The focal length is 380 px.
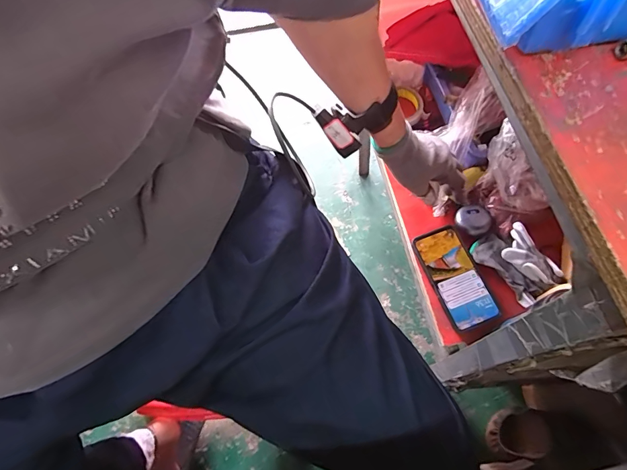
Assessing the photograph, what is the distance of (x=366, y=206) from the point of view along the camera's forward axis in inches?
39.42

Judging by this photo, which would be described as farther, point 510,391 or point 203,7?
point 510,391

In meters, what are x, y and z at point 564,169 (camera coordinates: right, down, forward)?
(0.127, -0.033, 0.180)

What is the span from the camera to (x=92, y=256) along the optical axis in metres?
0.253

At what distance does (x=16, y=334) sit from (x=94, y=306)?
0.039 meters

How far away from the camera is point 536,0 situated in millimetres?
174

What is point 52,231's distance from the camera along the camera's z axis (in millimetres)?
218

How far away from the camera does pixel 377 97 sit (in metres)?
0.413

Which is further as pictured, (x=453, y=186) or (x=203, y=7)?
(x=453, y=186)

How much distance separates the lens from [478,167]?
62.7cm

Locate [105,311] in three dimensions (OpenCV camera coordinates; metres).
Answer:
(-0.133, 0.049, 0.264)

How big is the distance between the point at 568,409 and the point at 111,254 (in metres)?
0.694

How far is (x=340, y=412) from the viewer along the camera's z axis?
0.328 metres

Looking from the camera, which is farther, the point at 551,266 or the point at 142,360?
the point at 551,266

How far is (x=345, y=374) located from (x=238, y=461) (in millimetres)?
606

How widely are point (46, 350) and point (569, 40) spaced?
1.171 feet

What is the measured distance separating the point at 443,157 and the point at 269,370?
34.7cm

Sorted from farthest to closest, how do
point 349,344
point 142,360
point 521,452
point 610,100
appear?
1. point 521,452
2. point 349,344
3. point 142,360
4. point 610,100

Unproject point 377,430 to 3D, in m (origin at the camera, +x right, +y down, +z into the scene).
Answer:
(0.057, 0.170, 0.328)

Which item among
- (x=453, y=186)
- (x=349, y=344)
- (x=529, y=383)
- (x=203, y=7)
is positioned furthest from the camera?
(x=529, y=383)

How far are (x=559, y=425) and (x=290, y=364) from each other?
0.543 metres

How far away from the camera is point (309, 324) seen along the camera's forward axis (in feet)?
1.080

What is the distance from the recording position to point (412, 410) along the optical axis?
0.342m
